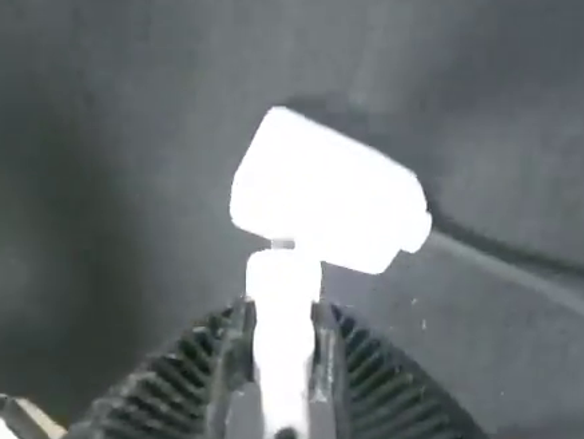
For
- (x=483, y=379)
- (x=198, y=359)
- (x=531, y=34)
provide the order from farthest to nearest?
(x=483, y=379) > (x=531, y=34) > (x=198, y=359)

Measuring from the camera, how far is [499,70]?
0.525 ft

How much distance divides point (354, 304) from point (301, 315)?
0.274 feet

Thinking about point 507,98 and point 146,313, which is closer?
point 507,98

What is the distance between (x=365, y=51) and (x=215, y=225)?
0.231 ft

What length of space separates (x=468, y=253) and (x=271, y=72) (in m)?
0.084

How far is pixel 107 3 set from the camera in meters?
0.158

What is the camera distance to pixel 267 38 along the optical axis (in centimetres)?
16.0

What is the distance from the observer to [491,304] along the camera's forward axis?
0.202m

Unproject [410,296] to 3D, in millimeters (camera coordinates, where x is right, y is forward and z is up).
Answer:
(40, 202, -26)

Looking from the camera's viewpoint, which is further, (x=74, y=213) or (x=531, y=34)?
(x=74, y=213)

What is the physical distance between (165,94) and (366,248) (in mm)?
71

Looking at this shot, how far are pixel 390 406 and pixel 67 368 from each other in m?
0.166

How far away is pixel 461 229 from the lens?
18.7cm

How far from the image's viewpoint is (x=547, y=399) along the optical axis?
224mm

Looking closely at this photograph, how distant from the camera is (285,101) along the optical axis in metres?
0.168

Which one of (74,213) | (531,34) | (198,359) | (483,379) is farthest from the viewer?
(483,379)

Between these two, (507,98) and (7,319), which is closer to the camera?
(507,98)

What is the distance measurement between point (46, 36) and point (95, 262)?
0.238 feet

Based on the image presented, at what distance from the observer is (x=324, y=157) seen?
0.165 metres

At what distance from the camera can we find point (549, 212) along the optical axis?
0.182 metres

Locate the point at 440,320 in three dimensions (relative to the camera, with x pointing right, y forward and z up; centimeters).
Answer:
(5.1, 20.7, -3.5)

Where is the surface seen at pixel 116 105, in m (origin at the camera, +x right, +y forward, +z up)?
(-0.049, 0.172, 0.032)
